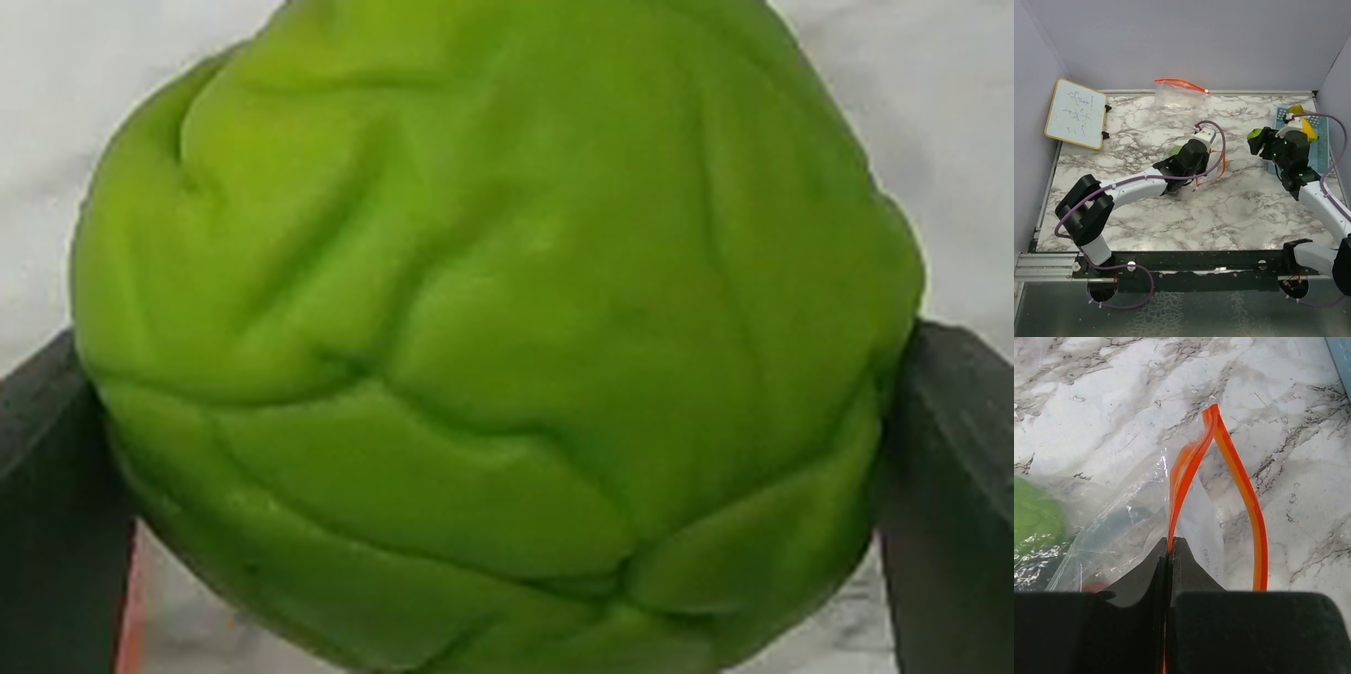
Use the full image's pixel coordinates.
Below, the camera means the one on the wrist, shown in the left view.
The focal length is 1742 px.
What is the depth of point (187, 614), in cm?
34.2
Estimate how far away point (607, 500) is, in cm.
12.2
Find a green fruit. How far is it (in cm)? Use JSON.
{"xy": [492, 226], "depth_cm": 11.7}
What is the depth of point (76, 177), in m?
0.384
